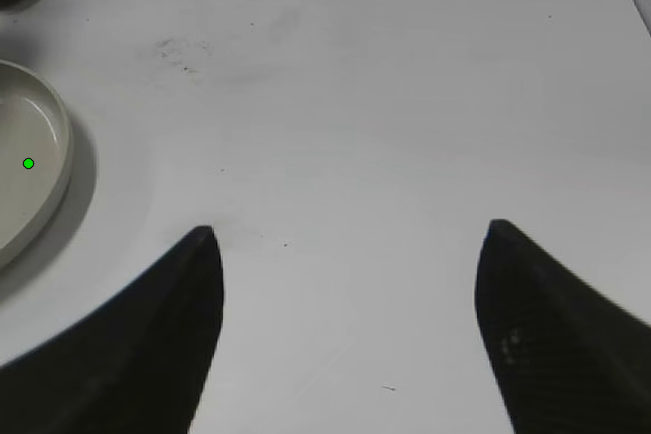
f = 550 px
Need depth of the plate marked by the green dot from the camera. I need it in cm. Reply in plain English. That's 42.1cm.
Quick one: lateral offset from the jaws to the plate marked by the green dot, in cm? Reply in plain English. My estimate is 24.3cm left.
